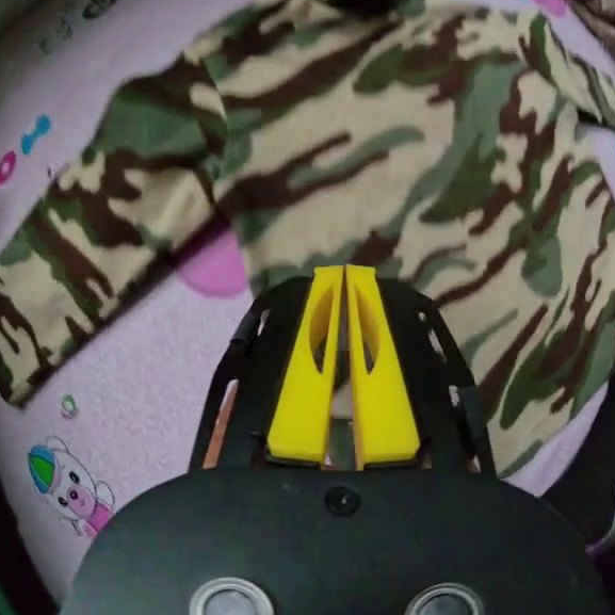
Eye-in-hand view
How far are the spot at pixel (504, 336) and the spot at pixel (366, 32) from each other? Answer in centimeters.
32.0 centimetres

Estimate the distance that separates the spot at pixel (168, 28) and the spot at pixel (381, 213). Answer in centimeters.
30.1 centimetres

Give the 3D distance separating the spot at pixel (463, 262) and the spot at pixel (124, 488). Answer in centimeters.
36.2 centimetres

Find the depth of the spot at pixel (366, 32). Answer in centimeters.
21.3 centimetres

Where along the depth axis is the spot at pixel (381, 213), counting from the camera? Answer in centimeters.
22.1 centimetres

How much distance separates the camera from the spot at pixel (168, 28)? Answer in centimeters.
21.2 centimetres

